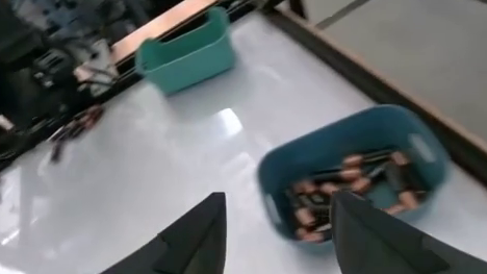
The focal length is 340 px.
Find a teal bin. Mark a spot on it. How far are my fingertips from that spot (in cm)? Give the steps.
Where the fingertips would meet: pixel (279, 209), depth ≈ 10.9 cm
Teal bin: pixel (178, 61), depth ≈ 49.8 cm
Ahead = object depth − fingertip depth = 49.8 − 10.9 = 38.9 cm
Right of the fingertips ≈ -11.2 cm
Down from the fingertips ≈ -15.2 cm
Total distance = √(ahead² + right² + down²) = √(38.9² + (-11.2)² + (-15.2)²) = 43.2 cm
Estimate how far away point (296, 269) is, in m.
0.32
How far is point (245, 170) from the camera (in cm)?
41.5
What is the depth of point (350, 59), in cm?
44.8
